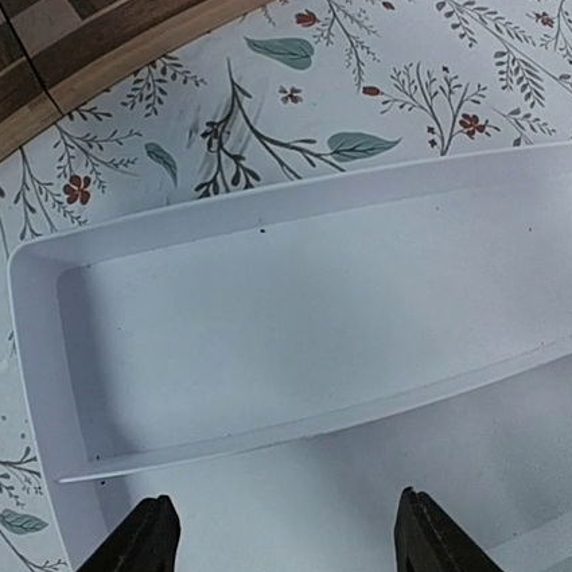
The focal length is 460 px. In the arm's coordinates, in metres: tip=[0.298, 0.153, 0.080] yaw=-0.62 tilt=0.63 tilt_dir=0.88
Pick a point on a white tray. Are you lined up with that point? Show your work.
White tray: pixel (459, 327)
Spot straight below the gripper: (272, 460)
Gap right in the picture ≈ 0.076 m
Gap up in the picture ≈ 0.048 m
Picture right, in the arm's axes = (cos(yaw), sin(yaw)) = (cos(-0.62), sin(-0.62)) = (0.814, -0.581)
Picture up, in the arm's axes = (-sin(yaw), cos(yaw)) = (0.581, 0.814)
Move = gap right × picture right + gap up × picture up = 0.076 × (0.814, -0.581) + 0.048 × (0.581, 0.814) = (0.090, -0.005) m
Goal = tip + move = (0.298, 0.153) + (0.090, -0.005) = (0.388, 0.148) m
Distance to move = √(0.090² + (-0.005)²) = 0.090 m
Lined up (within 0.02 m)? 0.090 ≥ 0.02, so no
